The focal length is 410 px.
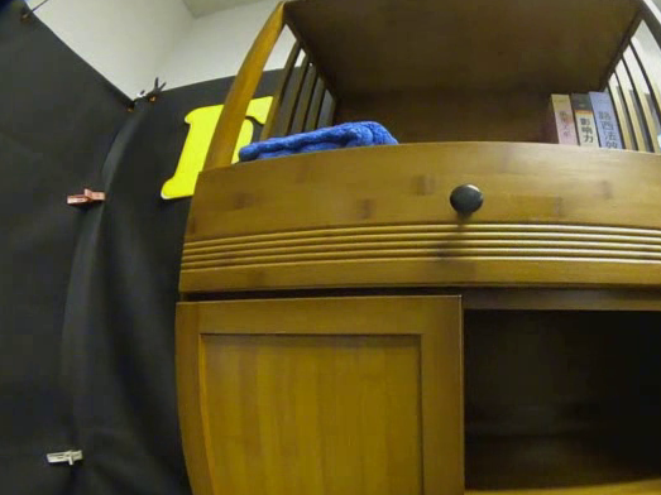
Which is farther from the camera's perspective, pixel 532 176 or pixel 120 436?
pixel 120 436

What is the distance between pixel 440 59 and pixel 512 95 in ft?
0.64

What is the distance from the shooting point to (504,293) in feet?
0.98

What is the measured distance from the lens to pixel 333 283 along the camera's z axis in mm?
340

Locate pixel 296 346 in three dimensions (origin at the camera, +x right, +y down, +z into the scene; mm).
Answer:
(-32, 95, 341)

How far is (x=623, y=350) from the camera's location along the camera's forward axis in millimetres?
501

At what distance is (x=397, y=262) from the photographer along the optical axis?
327 millimetres

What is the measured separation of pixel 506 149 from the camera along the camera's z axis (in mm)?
332

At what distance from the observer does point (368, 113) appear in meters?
0.86

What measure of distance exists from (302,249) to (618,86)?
2.199 ft

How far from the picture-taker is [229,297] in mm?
380

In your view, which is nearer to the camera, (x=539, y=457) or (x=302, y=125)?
(x=539, y=457)

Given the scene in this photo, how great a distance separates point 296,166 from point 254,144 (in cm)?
13.1

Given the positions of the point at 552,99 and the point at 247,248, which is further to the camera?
the point at 552,99

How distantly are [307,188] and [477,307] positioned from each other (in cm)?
19.9

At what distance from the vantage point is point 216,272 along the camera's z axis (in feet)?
1.26

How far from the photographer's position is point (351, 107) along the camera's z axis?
87.2cm

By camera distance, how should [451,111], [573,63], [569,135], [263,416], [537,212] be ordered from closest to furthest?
[537,212] → [263,416] → [569,135] → [573,63] → [451,111]

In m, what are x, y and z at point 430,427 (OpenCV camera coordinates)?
(0.074, 0.162, 0.284)

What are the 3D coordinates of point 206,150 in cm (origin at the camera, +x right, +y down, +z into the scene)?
(-33.2, -29.1, 99.7)

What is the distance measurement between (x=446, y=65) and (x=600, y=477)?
0.83 metres

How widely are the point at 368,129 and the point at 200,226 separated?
0.21m

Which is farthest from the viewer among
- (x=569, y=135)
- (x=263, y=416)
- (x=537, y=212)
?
(x=569, y=135)
